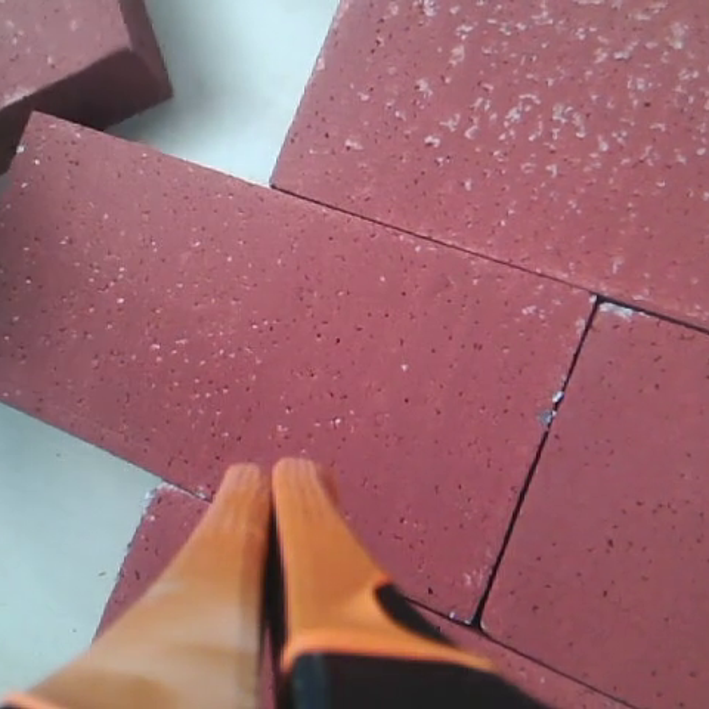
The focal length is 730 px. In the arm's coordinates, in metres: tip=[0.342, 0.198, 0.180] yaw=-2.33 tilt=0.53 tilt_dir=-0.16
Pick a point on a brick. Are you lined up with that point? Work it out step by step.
Brick: pixel (624, 587)
Going straight down, the gripper lands at: (398, 444)
Error right in the picture ≈ 0.072 m
Error up in the picture ≈ -0.042 m
Picture right, in the arm's axes = (cos(yaw), sin(yaw)) = (cos(-2.33), sin(-2.33)) = (-0.688, -0.725)
Picture up, in the arm's axes = (-sin(yaw), cos(yaw)) = (0.725, -0.688)
Move = error right × picture right + error up × picture up = 0.072 × (-0.688, -0.725) + (-0.042) × (0.725, -0.688) = (-0.080, -0.023) m
Goal = tip + move = (0.342, 0.198) + (-0.080, -0.023) = (0.262, 0.175) m
Distance to move = √((-0.080)² + (-0.023)²) = 0.083 m
Lined up (within 0.02 m)? 0.083 ≥ 0.02, so no
